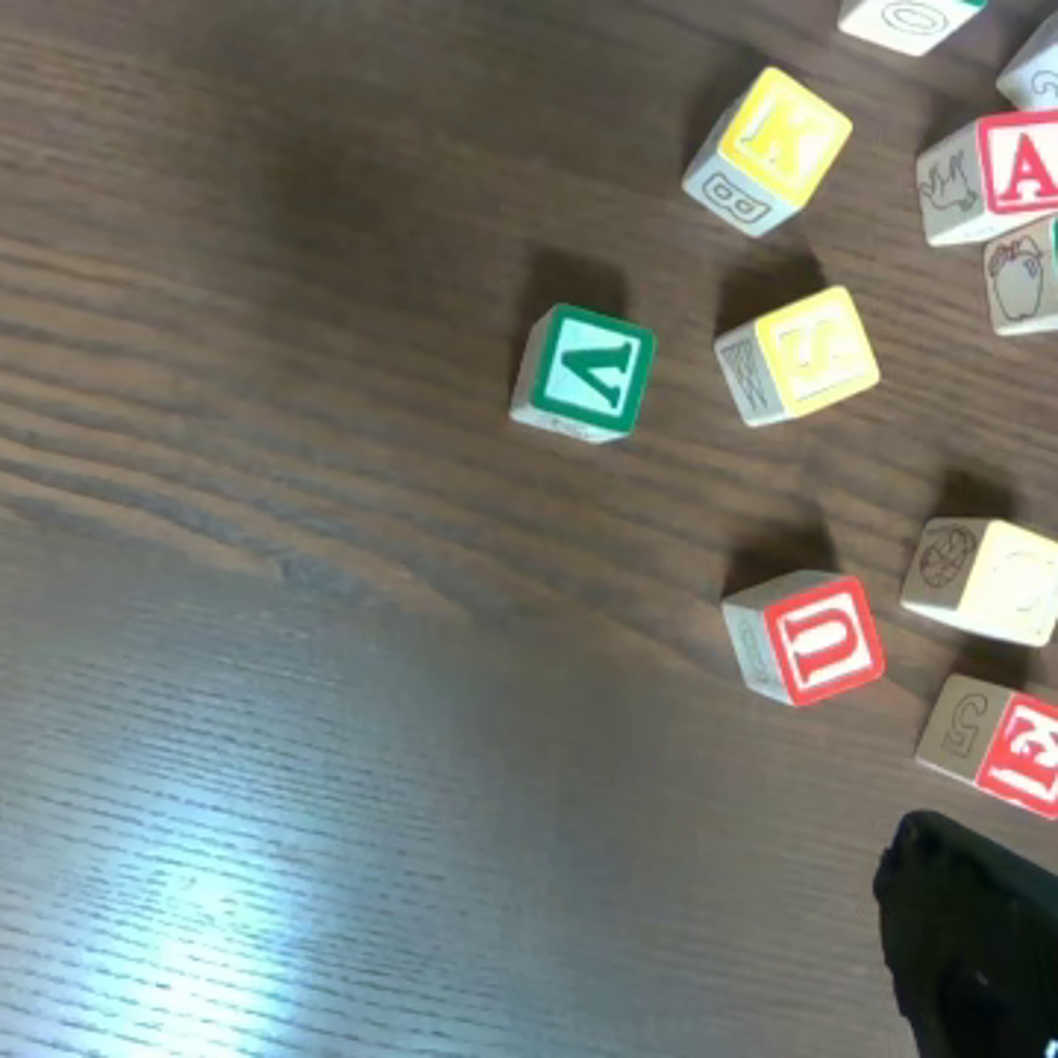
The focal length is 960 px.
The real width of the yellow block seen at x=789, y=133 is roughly 3.1 centimeters.
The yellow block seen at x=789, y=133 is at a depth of 26.6 centimeters.
